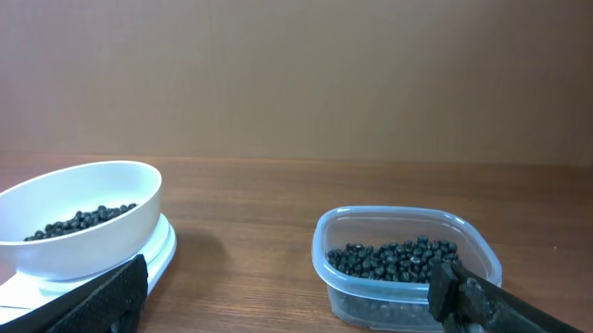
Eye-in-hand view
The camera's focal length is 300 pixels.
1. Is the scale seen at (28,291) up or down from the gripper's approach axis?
Down.
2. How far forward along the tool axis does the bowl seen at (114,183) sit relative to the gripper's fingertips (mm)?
About 272 millimetres.
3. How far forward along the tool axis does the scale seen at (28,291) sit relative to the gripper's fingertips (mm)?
About 144 millimetres.
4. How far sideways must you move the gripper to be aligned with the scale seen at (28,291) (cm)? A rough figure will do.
Left by 26 centimetres.
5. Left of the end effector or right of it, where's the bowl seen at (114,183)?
Left.
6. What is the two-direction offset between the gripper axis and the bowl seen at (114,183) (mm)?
Left by 236 millimetres; down by 112 millimetres.
